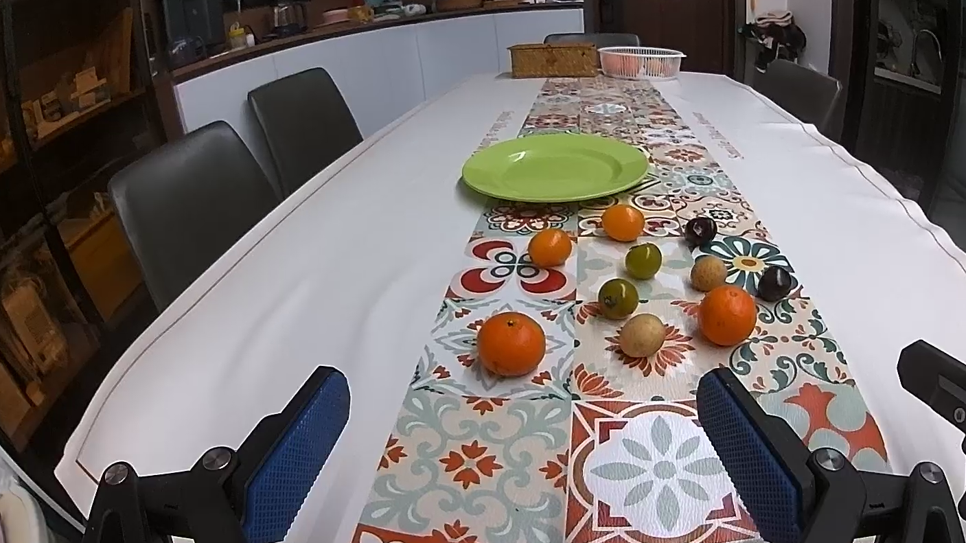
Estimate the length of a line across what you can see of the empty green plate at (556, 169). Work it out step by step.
Physical span ≈ 22.0 cm
Edge pixels: (462, 167), (649, 167)
Span in the image = 649 - 462 = 187 px
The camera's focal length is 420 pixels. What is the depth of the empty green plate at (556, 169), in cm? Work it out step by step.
Distance = focal length × physical span / span in the image = 420 × 22.0 / 187 = 49.4 cm
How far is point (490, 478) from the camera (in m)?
0.188
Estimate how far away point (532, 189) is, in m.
0.468
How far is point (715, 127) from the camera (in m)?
0.676
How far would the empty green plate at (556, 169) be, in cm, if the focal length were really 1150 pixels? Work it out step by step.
Distance = focal length × physical span / span in the image = 1150 × 22.0 / 187 = 135.3 cm
